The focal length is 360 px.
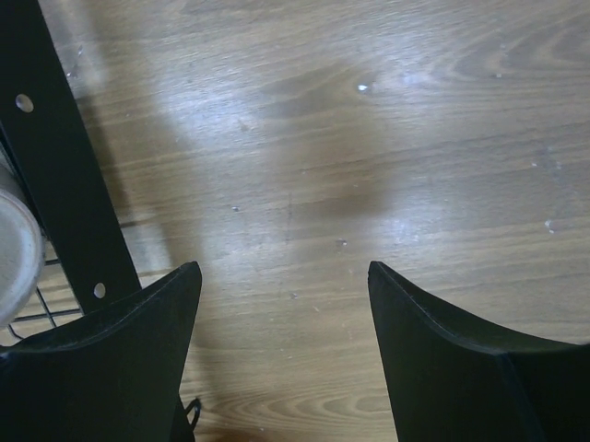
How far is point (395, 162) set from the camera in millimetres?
201

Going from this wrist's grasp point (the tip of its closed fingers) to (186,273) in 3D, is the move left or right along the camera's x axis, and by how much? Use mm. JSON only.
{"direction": "left", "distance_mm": 34}

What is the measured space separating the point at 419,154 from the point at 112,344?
0.173 m

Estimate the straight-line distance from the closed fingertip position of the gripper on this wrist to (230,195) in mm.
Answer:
87

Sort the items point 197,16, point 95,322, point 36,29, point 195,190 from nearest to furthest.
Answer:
point 95,322, point 36,29, point 197,16, point 195,190

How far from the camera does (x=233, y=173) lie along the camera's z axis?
0.707ft

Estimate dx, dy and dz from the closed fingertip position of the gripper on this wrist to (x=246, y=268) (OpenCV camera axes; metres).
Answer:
(-0.027, 0.010, 0.086)

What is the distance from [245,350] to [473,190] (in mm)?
182

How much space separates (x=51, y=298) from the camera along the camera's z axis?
0.265 meters

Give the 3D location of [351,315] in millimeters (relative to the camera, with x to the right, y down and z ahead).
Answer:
(35, 60, 236)

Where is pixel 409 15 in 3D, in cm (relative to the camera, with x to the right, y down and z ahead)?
(5.6, -10.3, 17.7)

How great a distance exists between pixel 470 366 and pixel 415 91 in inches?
6.30

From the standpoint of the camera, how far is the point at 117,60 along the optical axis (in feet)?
0.664

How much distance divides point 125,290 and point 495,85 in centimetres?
22.4

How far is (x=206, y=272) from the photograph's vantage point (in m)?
0.240

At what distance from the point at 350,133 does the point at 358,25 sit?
0.175 ft

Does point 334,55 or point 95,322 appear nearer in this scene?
point 95,322

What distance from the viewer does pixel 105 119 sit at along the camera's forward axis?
0.214 m

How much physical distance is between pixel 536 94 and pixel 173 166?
0.202m

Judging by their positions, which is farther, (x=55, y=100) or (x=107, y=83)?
(x=107, y=83)

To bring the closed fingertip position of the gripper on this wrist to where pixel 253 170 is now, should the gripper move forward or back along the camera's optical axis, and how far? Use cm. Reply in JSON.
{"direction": "forward", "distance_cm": 6.4}

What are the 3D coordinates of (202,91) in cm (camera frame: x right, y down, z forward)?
(-5.3, -7.4, 20.2)

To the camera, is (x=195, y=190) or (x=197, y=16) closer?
(x=197, y=16)

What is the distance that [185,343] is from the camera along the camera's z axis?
130 millimetres

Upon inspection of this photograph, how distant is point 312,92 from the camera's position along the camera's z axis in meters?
0.195

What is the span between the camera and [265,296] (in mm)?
240

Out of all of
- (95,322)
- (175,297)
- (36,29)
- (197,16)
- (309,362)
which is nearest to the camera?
(95,322)
